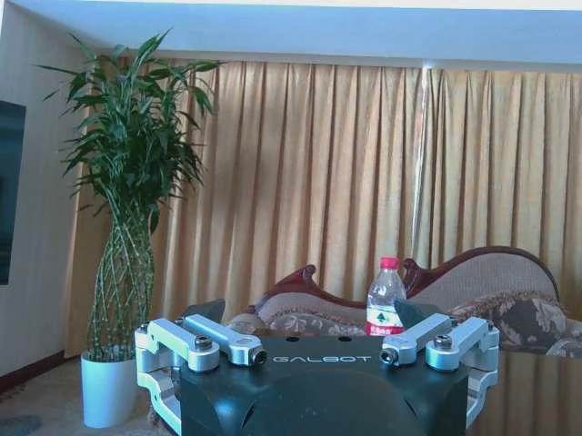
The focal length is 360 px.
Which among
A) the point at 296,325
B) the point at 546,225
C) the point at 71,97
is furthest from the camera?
the point at 546,225

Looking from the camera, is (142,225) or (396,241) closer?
(142,225)

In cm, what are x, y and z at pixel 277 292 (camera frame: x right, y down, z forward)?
(-8.4, 40.0, 204.8)

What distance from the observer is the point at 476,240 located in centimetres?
255.2

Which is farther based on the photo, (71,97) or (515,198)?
(515,198)

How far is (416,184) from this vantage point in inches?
100.87

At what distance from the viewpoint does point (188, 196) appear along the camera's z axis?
269.8 cm

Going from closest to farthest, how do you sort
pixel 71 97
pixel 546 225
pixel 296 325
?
1. pixel 296 325
2. pixel 71 97
3. pixel 546 225

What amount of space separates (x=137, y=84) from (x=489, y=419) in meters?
2.151

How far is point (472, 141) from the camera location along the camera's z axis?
260.6cm

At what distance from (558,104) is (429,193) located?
1.146 meters

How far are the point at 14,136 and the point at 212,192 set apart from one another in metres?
1.209

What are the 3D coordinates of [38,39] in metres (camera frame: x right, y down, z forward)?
(-1.613, -1.169, 2.257)

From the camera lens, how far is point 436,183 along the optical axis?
2.578m

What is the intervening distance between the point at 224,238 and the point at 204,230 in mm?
159

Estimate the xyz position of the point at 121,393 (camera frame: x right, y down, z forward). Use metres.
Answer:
(-0.906, 0.905, 1.881)

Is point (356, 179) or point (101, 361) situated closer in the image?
point (101, 361)

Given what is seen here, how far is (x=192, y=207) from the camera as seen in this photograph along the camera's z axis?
2687mm

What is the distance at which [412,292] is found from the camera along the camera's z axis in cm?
200.9

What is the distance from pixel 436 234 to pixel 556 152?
3.437ft

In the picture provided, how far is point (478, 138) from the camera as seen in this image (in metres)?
2.604

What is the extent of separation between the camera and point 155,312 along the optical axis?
257.6 cm

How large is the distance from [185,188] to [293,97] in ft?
3.491
